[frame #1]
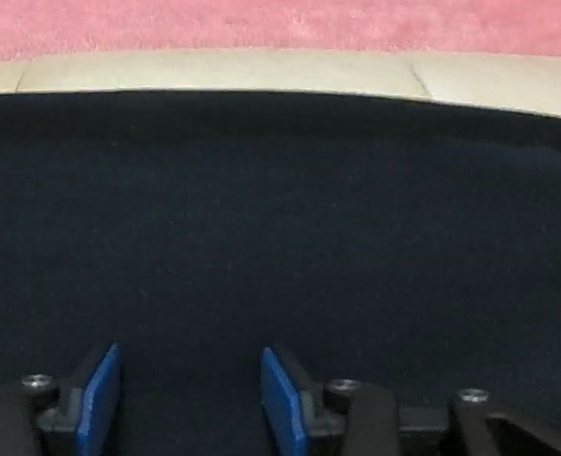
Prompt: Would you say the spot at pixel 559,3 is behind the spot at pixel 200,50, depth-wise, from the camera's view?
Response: Yep

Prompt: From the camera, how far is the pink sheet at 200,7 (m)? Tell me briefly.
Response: Maybe 0.297 metres.

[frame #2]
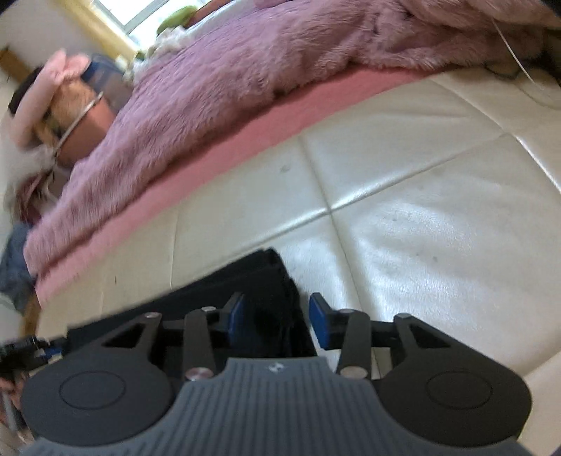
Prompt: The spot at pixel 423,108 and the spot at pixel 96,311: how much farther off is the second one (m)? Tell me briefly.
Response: Depth difference is 0.128 metres.

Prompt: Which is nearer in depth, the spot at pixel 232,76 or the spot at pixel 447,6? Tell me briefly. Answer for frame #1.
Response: The spot at pixel 232,76 is nearer the lens.

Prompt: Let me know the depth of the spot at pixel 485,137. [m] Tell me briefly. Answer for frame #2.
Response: Depth: 0.169 metres.

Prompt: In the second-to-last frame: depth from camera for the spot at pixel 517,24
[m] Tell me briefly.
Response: The depth is 0.318 metres.

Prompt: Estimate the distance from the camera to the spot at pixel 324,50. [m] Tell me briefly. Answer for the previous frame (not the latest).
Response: Around 0.287 metres.

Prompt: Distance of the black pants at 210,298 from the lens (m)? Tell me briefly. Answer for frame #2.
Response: Roughly 0.200 metres.

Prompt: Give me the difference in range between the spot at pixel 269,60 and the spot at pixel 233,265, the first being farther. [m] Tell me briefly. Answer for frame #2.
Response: The spot at pixel 269,60 is 0.103 metres farther back.

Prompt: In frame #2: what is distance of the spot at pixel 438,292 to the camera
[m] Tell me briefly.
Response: 0.142 metres from the camera.

